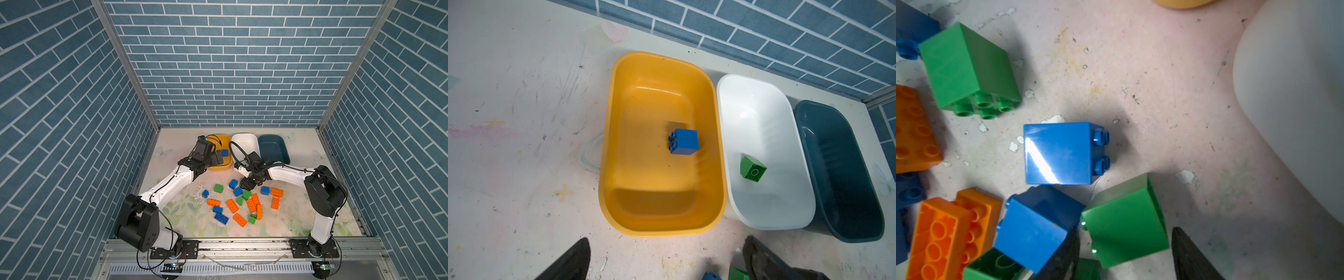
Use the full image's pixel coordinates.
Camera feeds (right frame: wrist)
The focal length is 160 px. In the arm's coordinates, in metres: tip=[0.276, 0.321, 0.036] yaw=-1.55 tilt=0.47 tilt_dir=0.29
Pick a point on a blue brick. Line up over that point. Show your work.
Blue brick: pixel (1034, 230)
Spot straight below the gripper: (1121, 236)
Gap right in the picture ≈ -0.050 m
Gap up in the picture ≈ 0.005 m
Picture right, in the arm's axes = (cos(yaw), sin(yaw)) = (cos(-1.55), sin(-1.55)) = (0.021, -1.000)
Picture up, in the arm's axes = (-sin(yaw), cos(yaw)) = (1.000, 0.021)
Move = gap right × picture right + gap up × picture up = -0.050 × (0.021, -1.000) + 0.005 × (1.000, 0.021) = (0.004, 0.050) m
New position = tip + move = (0.276, 0.321) + (0.004, 0.050) = (0.280, 0.371) m
Distance to move = √(0.004² + 0.050²) = 0.050 m
Lined up to begin with (within 0.02 m)? 0.050 ≥ 0.02, so no
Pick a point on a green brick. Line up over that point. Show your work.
Green brick: pixel (1126, 223)
Spot straight below the gripper: (1121, 236)
Gap right in the picture ≈ 0.003 m
Gap up in the picture ≈ 0.012 m
Picture right, in the arm's axes = (cos(yaw), sin(yaw)) = (cos(-1.55), sin(-1.55)) = (0.021, -1.000)
Picture up, in the arm's axes = (-sin(yaw), cos(yaw)) = (1.000, 0.021)
Move = gap right × picture right + gap up × picture up = 0.003 × (0.021, -1.000) + 0.012 × (1.000, 0.021) = (0.012, -0.003) m
New position = tip + move = (0.276, 0.321) + (0.012, -0.003) = (0.288, 0.318) m
Distance to move = √(0.012² + (-0.003)²) = 0.012 m
Lined up to begin with (within 0.02 m)? 0.012 < 0.02, so yes
